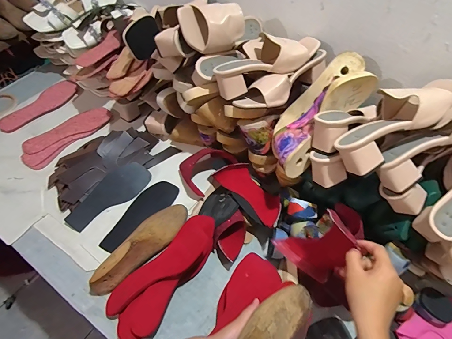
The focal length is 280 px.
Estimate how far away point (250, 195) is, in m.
0.582
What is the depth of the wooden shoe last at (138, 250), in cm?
58.1
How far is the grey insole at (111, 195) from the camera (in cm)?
67.3
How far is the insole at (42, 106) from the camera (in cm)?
85.1
